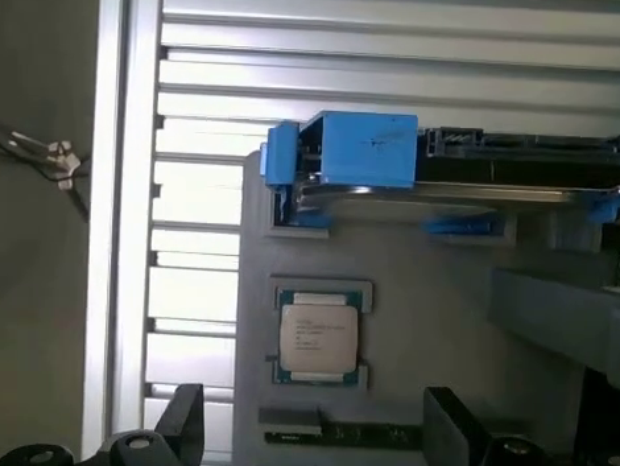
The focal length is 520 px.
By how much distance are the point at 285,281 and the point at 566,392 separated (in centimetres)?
17.4

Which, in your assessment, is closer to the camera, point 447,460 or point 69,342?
point 447,460

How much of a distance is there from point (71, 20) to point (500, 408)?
1.120m

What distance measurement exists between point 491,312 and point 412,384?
0.201ft

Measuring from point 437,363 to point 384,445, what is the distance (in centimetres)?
5.6

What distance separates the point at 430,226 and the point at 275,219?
0.093 m

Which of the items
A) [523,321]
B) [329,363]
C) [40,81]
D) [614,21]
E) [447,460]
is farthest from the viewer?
[40,81]

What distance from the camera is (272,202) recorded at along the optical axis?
10.22 inches

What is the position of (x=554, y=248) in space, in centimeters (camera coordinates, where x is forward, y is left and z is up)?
(30.2, -13.7, -0.9)

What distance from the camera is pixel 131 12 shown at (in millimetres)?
299

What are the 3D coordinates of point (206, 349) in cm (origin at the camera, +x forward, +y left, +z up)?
(30.3, 6.2, -6.9)

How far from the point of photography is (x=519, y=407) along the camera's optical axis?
1.000 feet

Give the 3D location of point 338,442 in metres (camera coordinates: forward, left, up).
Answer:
(0.277, -0.015, -0.113)

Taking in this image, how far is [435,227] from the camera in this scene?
29.5 centimetres

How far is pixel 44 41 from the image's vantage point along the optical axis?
106.3 centimetres

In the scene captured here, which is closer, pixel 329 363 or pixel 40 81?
pixel 329 363

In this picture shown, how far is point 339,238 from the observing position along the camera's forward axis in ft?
0.980

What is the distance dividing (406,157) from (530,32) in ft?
0.703

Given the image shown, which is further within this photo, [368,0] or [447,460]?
[368,0]

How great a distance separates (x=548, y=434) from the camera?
0.305 m

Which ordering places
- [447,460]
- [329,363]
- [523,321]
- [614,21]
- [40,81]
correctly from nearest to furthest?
1. [447,460]
2. [523,321]
3. [329,363]
4. [614,21]
5. [40,81]

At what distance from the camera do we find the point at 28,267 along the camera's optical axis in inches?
43.16

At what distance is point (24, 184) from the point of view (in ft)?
3.589
